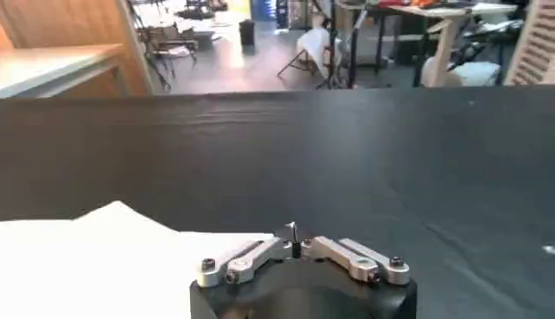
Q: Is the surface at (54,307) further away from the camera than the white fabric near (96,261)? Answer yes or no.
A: No
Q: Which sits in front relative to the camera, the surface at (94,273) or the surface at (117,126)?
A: The surface at (94,273)
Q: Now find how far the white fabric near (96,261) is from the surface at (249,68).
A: 3.741 meters
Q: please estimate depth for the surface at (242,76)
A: 3.443 meters
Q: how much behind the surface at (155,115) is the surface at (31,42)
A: 0.771 meters
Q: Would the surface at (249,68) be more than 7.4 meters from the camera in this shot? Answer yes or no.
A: No
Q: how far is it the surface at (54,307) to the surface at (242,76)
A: 3.466 meters
